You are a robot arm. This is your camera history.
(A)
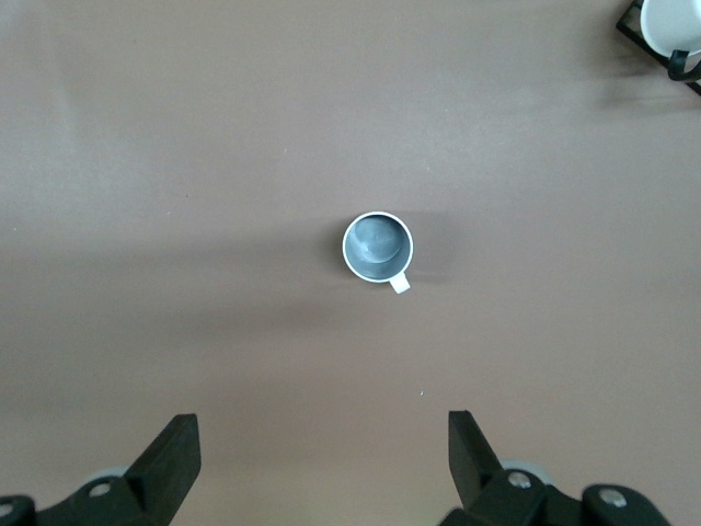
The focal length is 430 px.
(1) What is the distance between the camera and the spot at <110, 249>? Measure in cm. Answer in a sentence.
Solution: It's roughly 60.0 cm from the lens.
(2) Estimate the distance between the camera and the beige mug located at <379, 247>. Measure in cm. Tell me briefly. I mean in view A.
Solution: Looks like 58.1 cm.
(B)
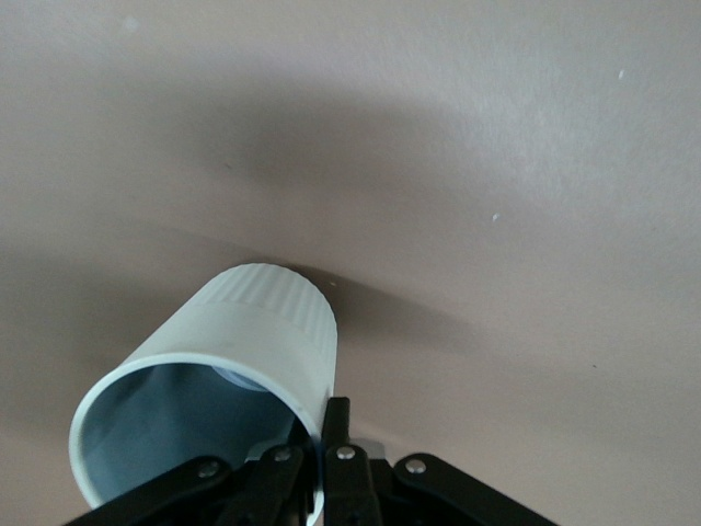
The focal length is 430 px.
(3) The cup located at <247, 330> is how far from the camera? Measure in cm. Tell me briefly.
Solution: Estimated at 14.5 cm.
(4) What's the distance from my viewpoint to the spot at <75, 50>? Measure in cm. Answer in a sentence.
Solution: I'd say 20.0 cm.
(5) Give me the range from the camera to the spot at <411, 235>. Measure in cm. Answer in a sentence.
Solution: I'd estimate 20.7 cm.
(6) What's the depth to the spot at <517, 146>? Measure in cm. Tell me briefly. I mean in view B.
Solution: Depth: 18.8 cm.
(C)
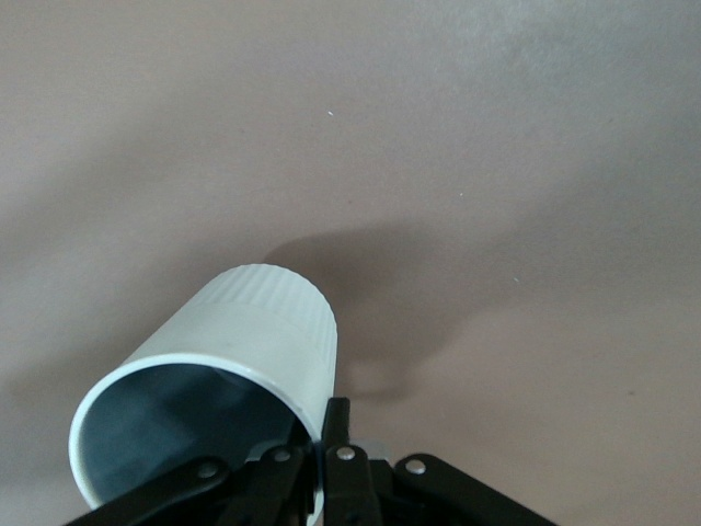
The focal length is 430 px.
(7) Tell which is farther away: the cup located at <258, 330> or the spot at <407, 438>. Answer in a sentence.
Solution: The spot at <407, 438> is further away.
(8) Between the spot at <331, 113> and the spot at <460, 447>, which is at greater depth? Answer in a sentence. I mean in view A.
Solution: The spot at <331, 113> is further away.
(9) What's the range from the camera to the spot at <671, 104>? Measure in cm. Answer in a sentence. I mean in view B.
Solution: It's 17.5 cm away.
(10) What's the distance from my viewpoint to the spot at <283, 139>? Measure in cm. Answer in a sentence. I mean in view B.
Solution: It's roughly 20.0 cm from the lens.
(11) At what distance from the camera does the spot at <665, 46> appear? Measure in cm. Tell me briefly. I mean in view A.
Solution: Roughly 46.5 cm from the viewpoint.
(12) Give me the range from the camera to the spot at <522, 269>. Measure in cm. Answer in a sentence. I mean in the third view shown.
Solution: That's 23.5 cm.
